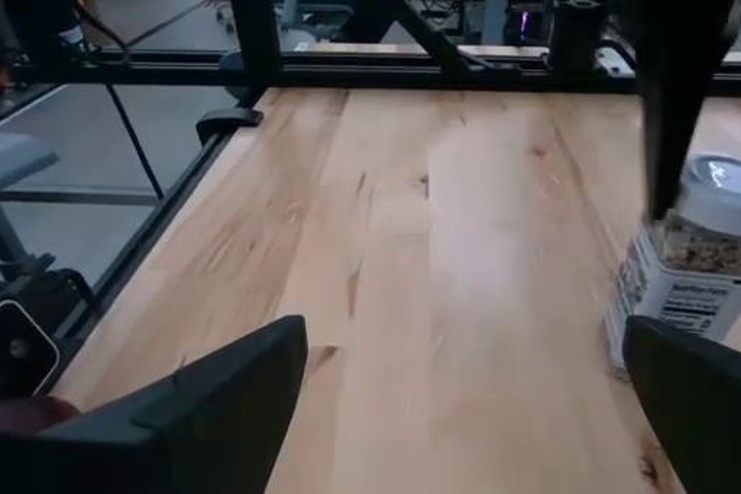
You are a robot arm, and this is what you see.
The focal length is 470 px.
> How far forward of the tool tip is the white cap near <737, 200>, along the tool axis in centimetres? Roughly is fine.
approx. 7 centimeters
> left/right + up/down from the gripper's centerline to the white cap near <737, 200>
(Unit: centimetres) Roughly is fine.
right by 10 centimeters, up by 2 centimeters
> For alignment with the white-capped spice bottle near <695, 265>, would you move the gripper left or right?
right
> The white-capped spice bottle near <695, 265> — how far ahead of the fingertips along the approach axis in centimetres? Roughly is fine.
approx. 8 centimeters
